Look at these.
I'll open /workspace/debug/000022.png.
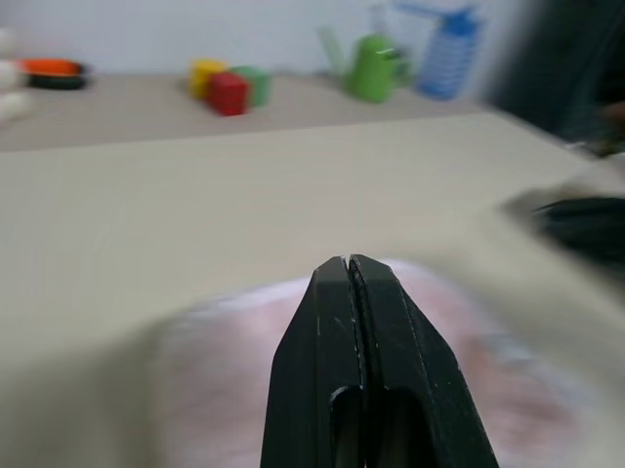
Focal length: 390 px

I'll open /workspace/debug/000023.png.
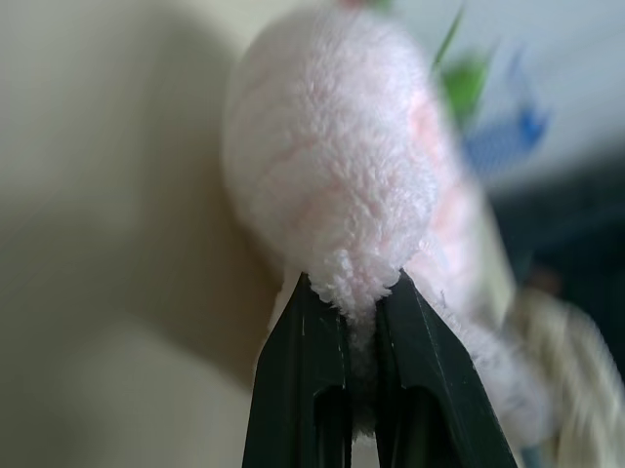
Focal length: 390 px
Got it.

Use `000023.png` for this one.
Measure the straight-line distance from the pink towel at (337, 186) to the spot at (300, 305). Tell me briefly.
Best guess: 2.4 centimeters.
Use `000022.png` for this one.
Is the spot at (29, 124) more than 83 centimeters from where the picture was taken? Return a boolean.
false
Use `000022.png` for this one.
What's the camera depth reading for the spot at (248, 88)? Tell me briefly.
Roughly 46.4 centimeters from the viewpoint.
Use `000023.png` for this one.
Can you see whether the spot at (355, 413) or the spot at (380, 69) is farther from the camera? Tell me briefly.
The spot at (380, 69), by depth.
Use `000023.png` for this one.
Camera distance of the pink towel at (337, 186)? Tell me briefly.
7.5 centimeters from the camera.
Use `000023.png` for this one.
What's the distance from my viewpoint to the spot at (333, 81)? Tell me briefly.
The depth is 8.5 centimeters.
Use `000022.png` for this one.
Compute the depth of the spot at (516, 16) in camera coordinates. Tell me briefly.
About 86.9 centimeters.
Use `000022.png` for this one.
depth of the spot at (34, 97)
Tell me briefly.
Looks like 40.3 centimeters.
